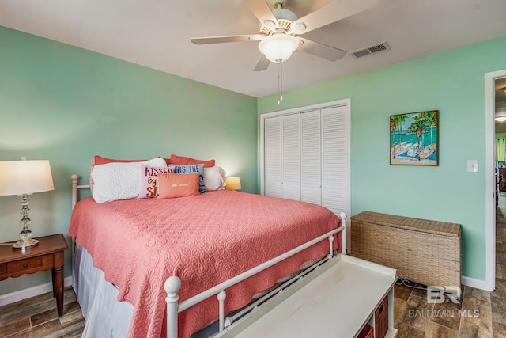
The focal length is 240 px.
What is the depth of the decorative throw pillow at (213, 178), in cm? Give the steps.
Endpoints: (214, 166), (214, 190)
Actual span ≈ 31.5 cm
Span in pixels = 190 − 166 = 24 px
Distance from the camera = focal length × actual span ÷ span in pixels = 240 × 31.5 ÷ 24 = 315.0 cm
